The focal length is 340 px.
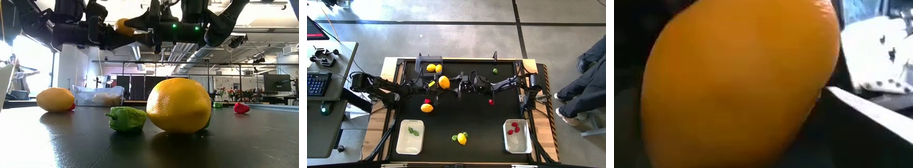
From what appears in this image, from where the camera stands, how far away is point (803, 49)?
3.97 inches

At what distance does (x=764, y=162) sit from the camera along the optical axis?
10.6 centimetres

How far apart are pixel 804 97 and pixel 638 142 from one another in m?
0.05

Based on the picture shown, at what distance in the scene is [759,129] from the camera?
3.96 inches

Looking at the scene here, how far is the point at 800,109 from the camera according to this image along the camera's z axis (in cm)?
10.4

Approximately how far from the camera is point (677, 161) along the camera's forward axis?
102 mm

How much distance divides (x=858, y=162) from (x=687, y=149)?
4.6cm

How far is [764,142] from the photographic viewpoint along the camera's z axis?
0.10 metres

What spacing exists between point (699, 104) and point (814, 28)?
0.04 meters

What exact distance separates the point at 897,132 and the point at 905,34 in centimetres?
320.6

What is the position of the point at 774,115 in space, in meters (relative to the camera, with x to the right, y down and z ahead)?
(0.002, 0.009, 0.101)

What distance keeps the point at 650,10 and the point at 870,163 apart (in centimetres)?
11.5

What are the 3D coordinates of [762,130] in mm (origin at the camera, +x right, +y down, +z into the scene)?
(-1, 13, 101)

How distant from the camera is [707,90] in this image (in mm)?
96

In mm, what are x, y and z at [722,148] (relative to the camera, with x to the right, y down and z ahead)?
(-12, 18, 100)

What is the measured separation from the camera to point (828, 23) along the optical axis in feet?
0.35

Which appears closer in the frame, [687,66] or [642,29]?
[687,66]

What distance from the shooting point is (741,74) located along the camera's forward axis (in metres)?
0.10

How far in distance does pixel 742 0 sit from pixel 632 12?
0.07 metres

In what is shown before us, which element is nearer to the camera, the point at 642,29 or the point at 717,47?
the point at 717,47
